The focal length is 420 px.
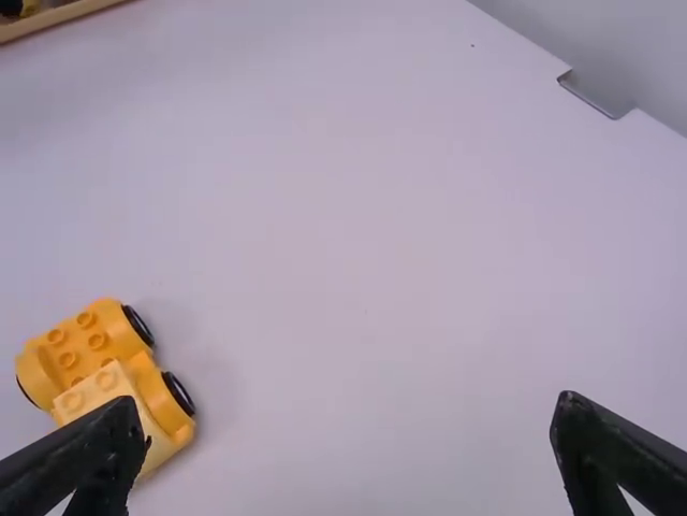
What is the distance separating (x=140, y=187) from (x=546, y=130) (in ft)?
1.061

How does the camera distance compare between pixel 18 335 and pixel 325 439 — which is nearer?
pixel 325 439

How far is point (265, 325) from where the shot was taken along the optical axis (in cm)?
25.4

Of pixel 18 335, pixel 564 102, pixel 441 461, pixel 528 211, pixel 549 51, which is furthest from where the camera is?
pixel 549 51

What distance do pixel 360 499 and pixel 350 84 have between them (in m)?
0.316

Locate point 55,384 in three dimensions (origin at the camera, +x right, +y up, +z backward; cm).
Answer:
(-14.3, -6.0, -20.6)

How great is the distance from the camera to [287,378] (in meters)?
0.238

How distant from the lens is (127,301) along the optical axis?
25.8cm

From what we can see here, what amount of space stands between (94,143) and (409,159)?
0.244 meters

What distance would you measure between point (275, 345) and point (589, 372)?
185 millimetres

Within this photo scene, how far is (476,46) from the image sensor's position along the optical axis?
0.402 metres

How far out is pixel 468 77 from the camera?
37.7cm

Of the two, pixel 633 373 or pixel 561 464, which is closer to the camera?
pixel 561 464

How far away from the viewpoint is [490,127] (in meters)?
0.346

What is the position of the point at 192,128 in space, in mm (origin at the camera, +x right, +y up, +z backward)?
(-121, 107, -334)

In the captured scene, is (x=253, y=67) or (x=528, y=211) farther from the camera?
(x=253, y=67)

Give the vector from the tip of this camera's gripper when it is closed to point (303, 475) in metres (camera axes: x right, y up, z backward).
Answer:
(-0.022, -0.074, -0.119)

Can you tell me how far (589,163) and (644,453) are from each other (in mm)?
320

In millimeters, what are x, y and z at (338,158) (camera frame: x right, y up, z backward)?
(-5, 80, -322)

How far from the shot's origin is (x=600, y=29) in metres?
0.375

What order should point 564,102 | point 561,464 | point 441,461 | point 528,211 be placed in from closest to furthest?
1. point 561,464
2. point 441,461
3. point 528,211
4. point 564,102

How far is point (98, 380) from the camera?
19.6 centimetres

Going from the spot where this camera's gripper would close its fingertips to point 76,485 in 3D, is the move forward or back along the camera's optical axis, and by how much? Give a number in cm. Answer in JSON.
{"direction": "back", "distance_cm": 2.1}

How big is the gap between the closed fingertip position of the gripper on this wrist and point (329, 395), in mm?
145

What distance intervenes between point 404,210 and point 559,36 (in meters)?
0.269

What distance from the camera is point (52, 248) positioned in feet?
0.904

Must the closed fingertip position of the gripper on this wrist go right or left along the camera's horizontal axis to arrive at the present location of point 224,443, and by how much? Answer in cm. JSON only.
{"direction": "left", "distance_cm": 6.4}
